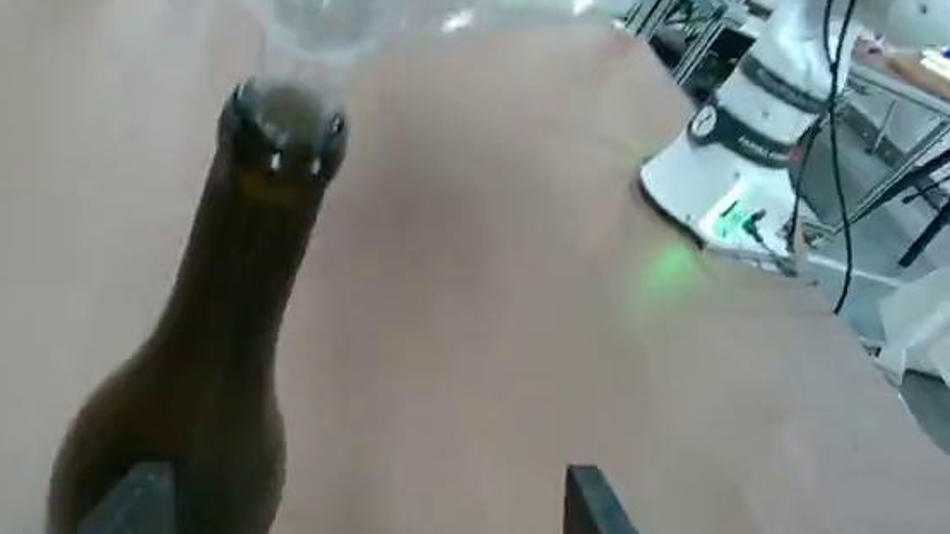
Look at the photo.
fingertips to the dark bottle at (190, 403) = 75 millimetres
